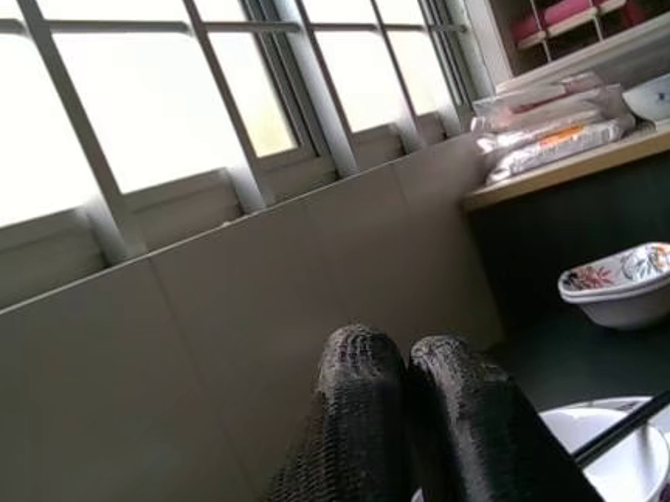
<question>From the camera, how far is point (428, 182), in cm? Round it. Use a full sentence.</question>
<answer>Along the camera's viewing axis, point (428, 182) is 85 cm out.</answer>
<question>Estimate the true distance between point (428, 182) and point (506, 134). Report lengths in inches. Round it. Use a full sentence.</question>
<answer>The real-world distance between point (428, 182) and point (506, 134) is approximately 8 in.</answer>
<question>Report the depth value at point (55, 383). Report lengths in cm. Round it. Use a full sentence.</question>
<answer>Point (55, 383) appears at a camera distance of 39 cm.</answer>
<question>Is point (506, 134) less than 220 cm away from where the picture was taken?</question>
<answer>yes</answer>
